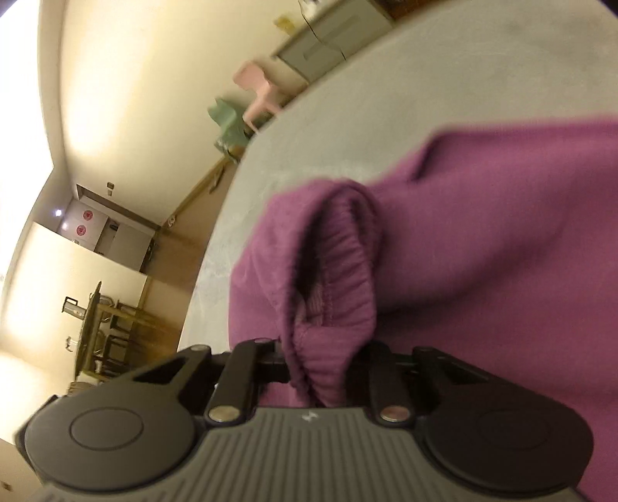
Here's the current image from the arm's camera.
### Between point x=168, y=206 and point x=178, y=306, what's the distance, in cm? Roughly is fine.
The segment joining point x=168, y=206 and point x=178, y=306 has a length of 249 cm.

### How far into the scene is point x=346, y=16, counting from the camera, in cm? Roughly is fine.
Point x=346, y=16 appears at a camera distance of 98 cm.

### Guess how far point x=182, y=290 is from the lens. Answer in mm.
Point x=182, y=290 sits 2256 mm from the camera.

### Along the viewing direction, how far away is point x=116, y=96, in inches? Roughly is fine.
The distance between the lens and point x=116, y=96 is 81 in.

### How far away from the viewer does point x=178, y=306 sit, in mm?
The camera is separated from point x=178, y=306 by 2194 mm.

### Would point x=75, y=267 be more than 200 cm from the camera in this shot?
Yes

